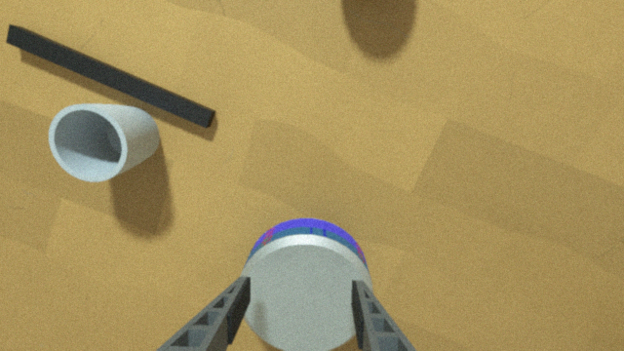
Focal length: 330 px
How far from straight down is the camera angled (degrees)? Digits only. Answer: 14
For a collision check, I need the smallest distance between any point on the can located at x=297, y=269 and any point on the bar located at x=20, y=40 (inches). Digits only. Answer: 3
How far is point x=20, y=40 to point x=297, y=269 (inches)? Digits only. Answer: 8
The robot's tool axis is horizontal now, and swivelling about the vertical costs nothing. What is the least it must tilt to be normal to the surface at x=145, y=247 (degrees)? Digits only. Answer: 90
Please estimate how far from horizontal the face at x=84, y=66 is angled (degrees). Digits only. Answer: 0
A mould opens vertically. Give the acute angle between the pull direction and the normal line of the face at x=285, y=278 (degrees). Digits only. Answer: 0
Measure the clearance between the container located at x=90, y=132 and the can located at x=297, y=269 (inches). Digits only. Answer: 3
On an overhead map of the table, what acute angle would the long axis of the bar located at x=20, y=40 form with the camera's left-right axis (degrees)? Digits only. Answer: 24
